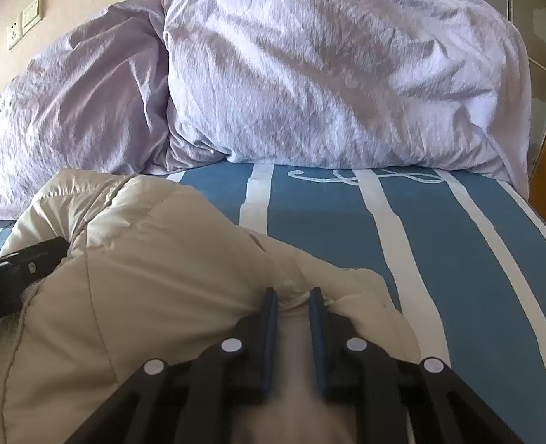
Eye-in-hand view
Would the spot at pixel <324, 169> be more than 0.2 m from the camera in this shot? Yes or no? yes
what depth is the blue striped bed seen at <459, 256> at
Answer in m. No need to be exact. 0.19
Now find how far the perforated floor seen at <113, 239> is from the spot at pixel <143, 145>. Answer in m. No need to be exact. not in the image
